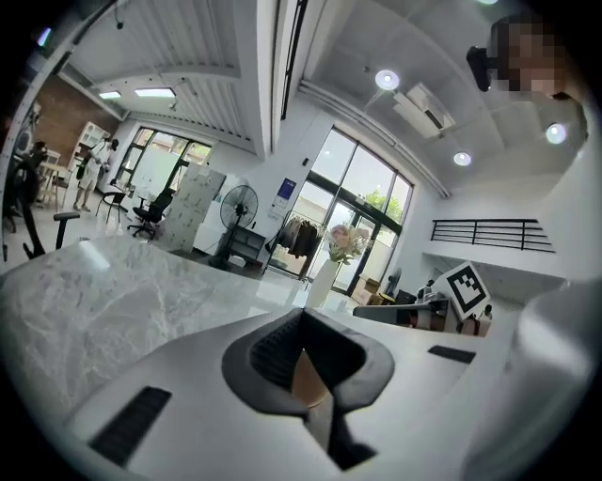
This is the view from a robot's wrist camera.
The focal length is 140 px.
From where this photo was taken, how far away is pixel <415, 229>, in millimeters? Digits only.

4142

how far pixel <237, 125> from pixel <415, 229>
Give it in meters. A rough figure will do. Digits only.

5.96

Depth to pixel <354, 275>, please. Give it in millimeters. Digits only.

4164

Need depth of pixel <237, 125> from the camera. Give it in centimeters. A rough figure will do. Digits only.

241

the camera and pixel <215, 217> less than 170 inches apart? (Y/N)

Y

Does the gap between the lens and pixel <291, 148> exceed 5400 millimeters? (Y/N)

N

